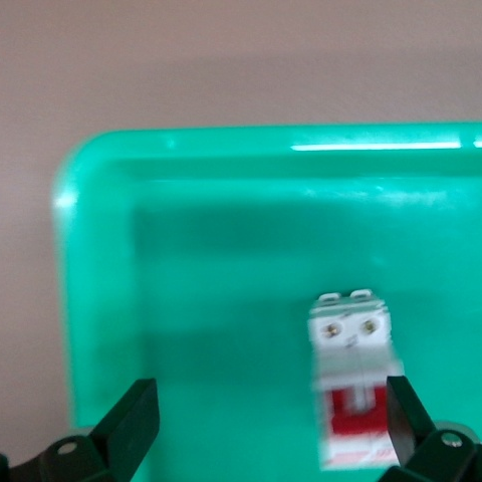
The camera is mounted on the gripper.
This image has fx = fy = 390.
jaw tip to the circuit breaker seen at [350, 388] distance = 0.034 meters
